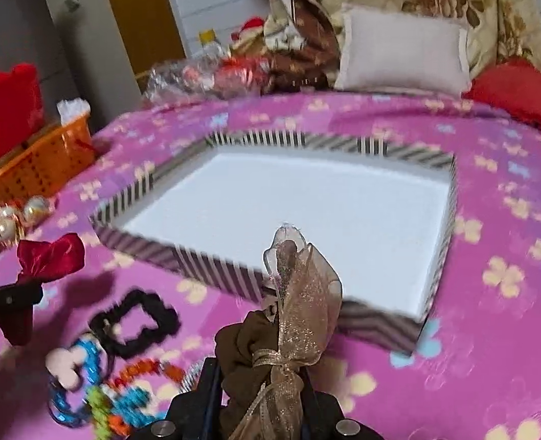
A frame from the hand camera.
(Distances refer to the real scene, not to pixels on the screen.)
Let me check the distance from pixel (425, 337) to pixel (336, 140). ~9.8in
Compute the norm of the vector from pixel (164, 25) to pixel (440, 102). ~48.3in
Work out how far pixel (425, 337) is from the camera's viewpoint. ~6.6in
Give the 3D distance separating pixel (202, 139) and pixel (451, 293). ~14.4in
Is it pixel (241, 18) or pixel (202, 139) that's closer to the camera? pixel (202, 139)
